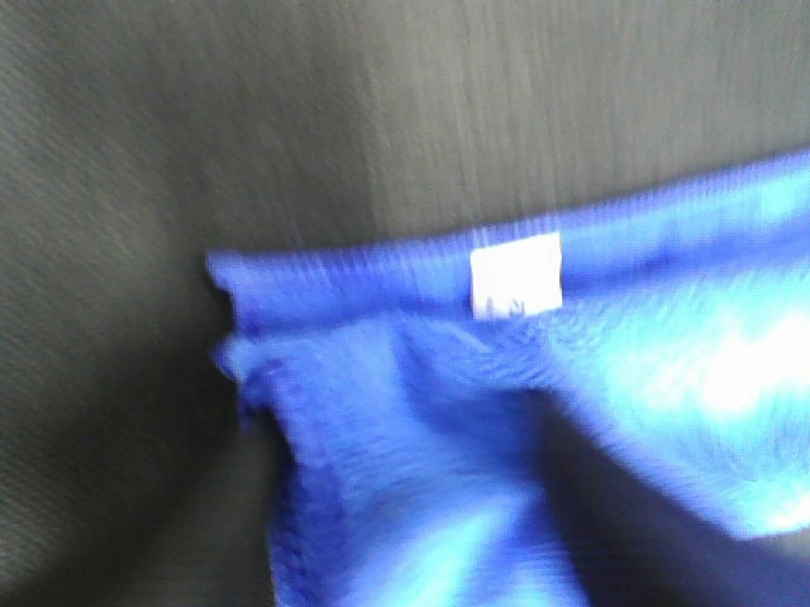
Prompt: What move in the plane perpendicular to the gripper's axis makes the tool tip face the white label @ (515,273) head-on? (Unit: m) Number only. Use signs: + is right and up.
Response: (0.028, 0.020)

Prompt: What's the approach-axis offset to the white label @ (515,273) from the fingertips? (Unit: m) Number only.
Response: 0.037

